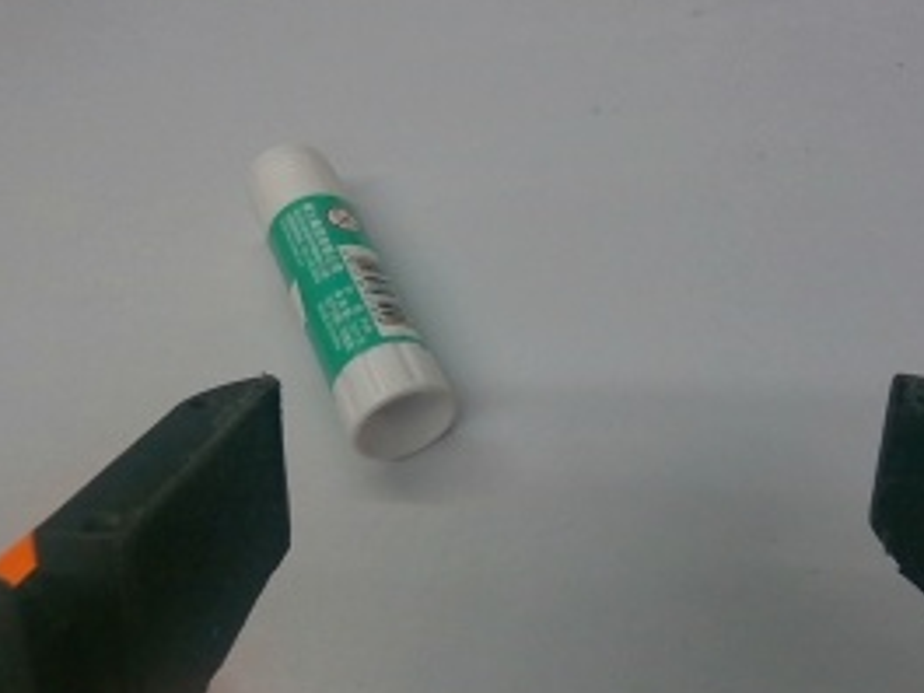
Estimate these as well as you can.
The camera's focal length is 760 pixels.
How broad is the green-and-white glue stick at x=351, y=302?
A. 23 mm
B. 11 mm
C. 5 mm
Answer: A. 23 mm
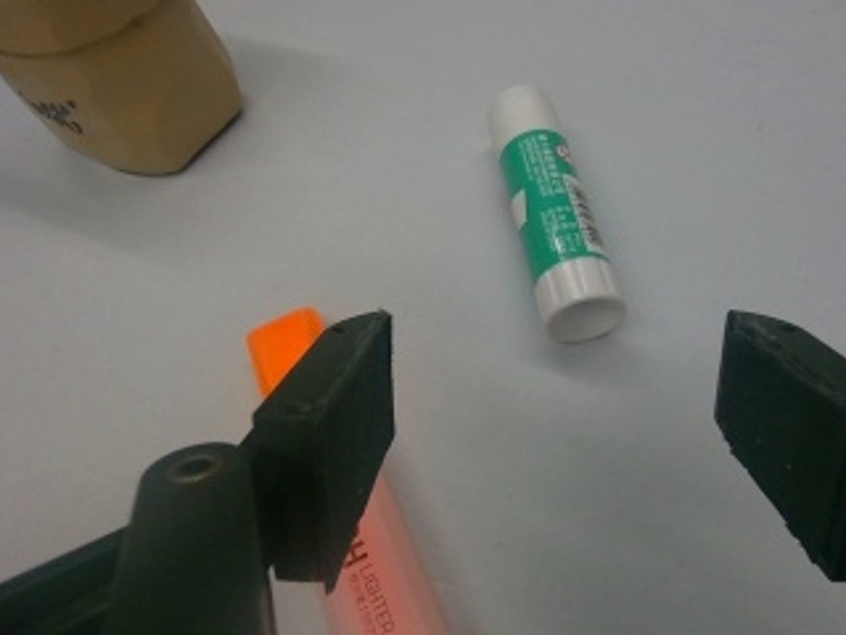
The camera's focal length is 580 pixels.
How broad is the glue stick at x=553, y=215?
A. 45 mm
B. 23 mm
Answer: B. 23 mm
